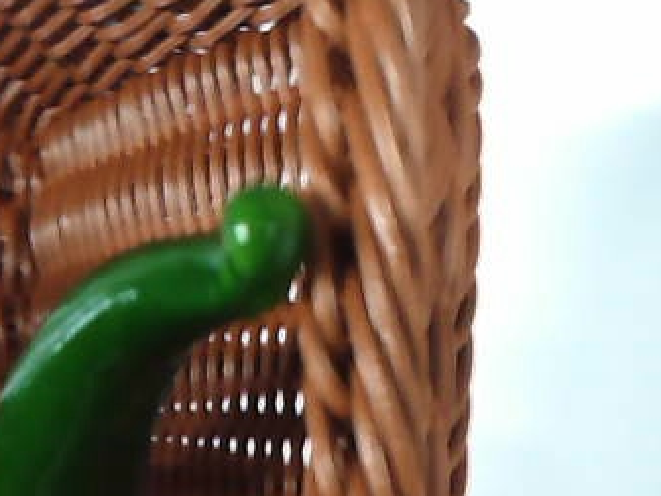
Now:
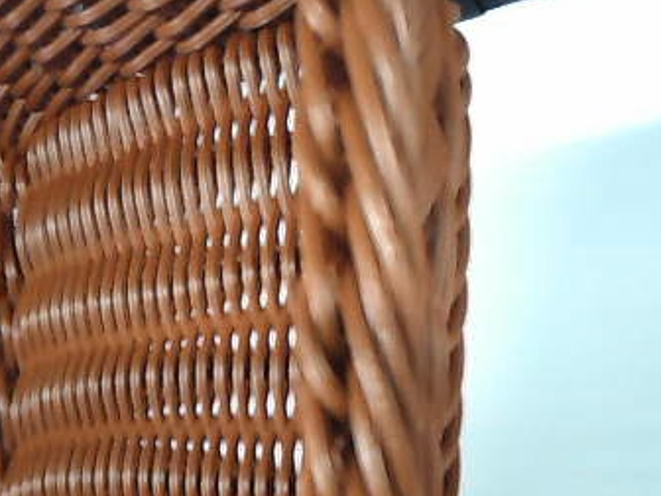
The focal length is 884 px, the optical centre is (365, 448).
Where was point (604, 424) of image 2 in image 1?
out of view
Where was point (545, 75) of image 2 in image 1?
out of view
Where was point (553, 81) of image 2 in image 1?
out of view
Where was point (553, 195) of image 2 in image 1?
out of view
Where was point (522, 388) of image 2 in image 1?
out of view
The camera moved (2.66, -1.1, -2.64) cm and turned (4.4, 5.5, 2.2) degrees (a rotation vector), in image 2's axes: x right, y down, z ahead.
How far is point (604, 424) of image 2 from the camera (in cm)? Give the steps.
In image 1: out of view, so can't triangulate
Depth by eye ≈ 32.8 cm
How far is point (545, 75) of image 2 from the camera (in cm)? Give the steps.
In image 1: out of view, so can't triangulate
Depth by eye ≈ 41.5 cm
